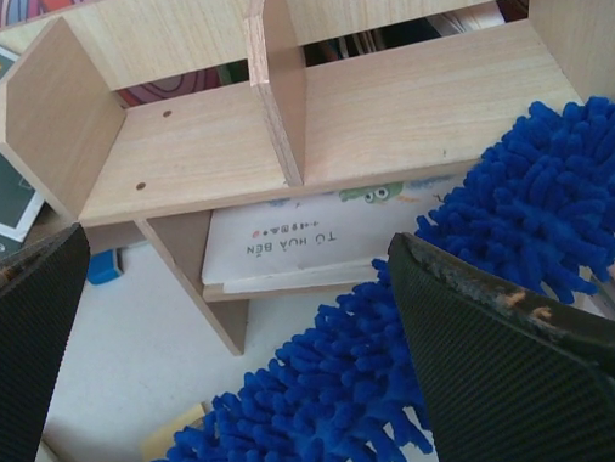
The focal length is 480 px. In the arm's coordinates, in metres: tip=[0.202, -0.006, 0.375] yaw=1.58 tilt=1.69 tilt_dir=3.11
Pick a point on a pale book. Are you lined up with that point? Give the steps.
Pale book: at (329, 240)
Where the gripper would land if lowered vertically: (323, 403)
Gap right in the picture ≈ 0.007 m
Gap up in the picture ≈ 0.184 m
Picture right, in the arm's axes = (cos(yaw), sin(yaw)) = (cos(1.58), sin(1.58)) = (-0.009, 1.000)
Picture up, in the arm's axes = (-sin(yaw), cos(yaw)) = (-1.000, -0.009)
Move = gap right * picture right + gap up * picture up = 0.007 * (-0.009, 1.000) + 0.184 * (-1.000, -0.009) = (-0.184, 0.005) m
Target = tip + move = (0.202, -0.006) + (-0.184, 0.005) = (0.018, -0.001) m
Distance to move = sqrt((-0.184)^2 + 0.005^2) = 0.184 m
Lined up (within 0.02 m)? 0.184 >= 0.02, so no
